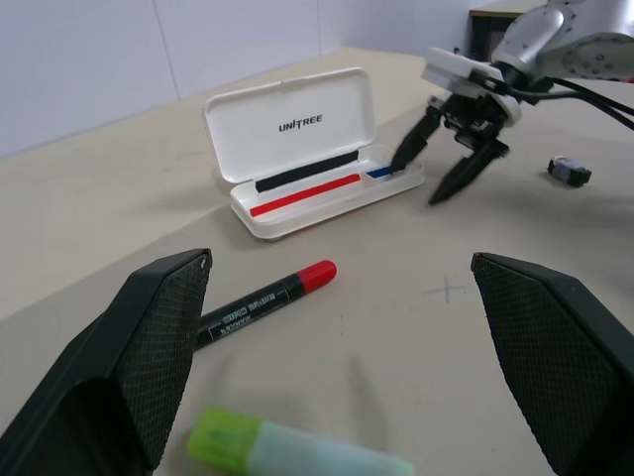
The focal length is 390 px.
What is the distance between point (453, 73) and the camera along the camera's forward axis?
322mm

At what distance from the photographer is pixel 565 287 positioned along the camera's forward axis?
0.073 metres

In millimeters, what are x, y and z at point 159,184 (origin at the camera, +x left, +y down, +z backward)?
(171, -59, -423)

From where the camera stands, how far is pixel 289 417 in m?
0.202

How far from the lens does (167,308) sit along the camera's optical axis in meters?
0.075

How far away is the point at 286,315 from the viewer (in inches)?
10.42

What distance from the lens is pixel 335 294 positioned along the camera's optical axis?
278 mm

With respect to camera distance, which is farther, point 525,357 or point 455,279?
point 455,279

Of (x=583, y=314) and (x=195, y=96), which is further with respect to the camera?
(x=195, y=96)

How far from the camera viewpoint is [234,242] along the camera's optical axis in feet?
1.091

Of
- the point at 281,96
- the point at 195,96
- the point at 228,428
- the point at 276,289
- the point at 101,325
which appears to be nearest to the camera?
the point at 101,325

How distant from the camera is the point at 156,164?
470mm

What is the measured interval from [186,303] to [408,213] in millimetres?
286

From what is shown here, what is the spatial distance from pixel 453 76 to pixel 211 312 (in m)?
0.269

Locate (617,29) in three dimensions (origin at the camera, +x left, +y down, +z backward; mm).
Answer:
(-219, -153, -281)

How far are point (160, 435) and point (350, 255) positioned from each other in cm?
24.6

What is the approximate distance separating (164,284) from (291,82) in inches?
12.78

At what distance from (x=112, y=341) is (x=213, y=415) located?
15.1 centimetres

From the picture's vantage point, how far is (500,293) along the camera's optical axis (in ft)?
0.296

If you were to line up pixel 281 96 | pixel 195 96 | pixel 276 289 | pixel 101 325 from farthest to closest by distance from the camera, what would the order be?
pixel 195 96
pixel 281 96
pixel 276 289
pixel 101 325

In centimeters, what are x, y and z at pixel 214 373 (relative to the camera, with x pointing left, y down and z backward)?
(6.0, 7.9, -22.7)

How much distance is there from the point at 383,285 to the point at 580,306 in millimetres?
213
